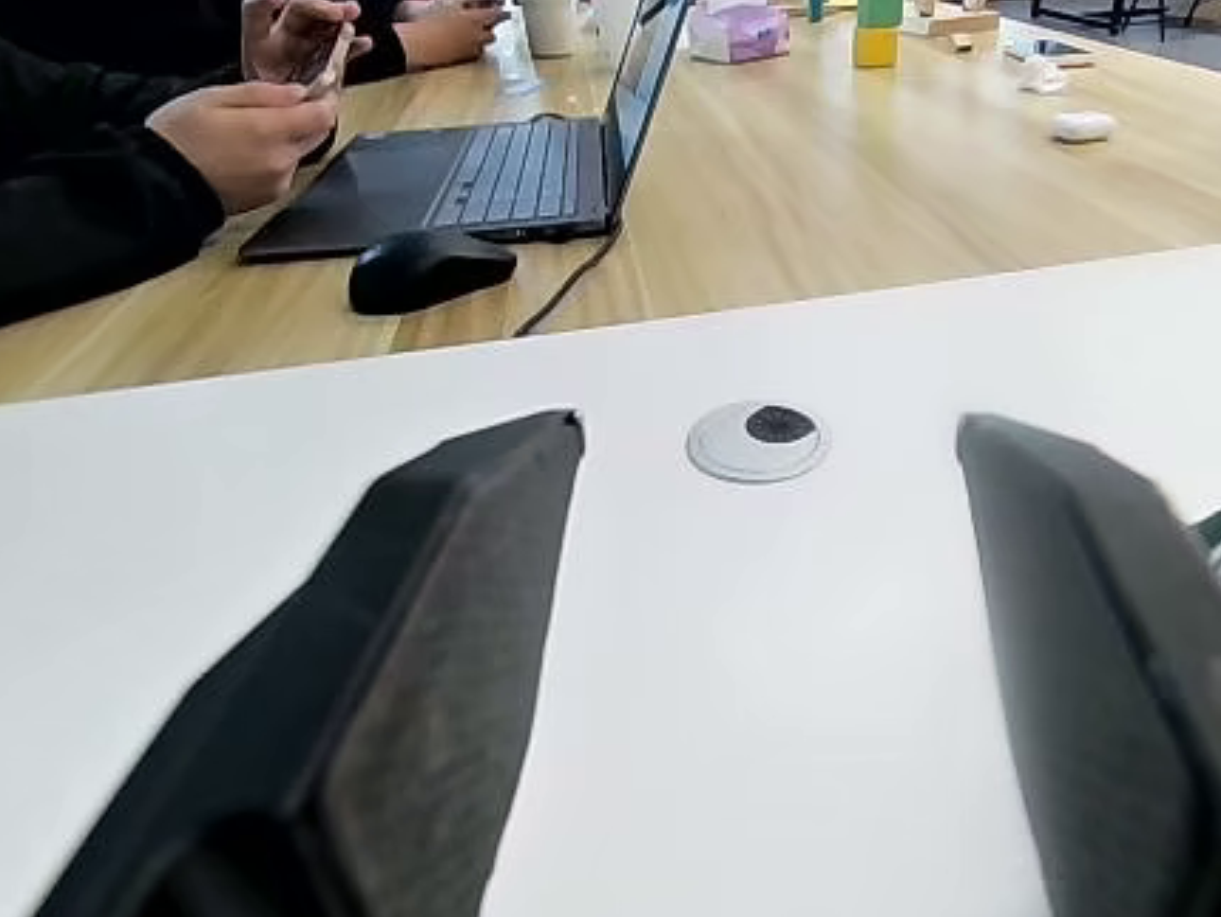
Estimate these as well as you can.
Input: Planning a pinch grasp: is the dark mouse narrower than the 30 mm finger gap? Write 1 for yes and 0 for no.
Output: 0
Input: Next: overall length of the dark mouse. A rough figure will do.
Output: About 77 mm
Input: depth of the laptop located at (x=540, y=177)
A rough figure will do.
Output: About 632 mm
